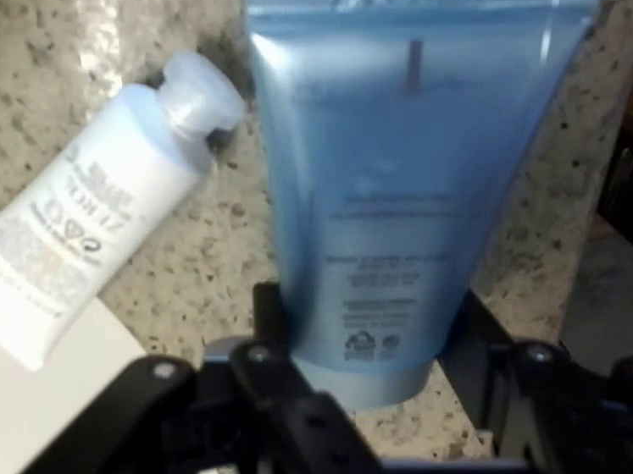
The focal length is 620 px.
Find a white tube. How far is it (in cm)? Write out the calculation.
Location: (27, 271)
Edge pixels: (53, 161), (144, 238)
Size in pixels = sqrt((144 - 53)^2 + (238 - 161)^2) = 119 px
Real size: about 3.1 cm
Distance = focal length * real size / size in pixels = 620 * 3.1 / 119 = 16.2 cm
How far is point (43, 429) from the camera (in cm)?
23.5
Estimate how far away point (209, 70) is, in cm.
15.4
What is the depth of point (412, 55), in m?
0.11
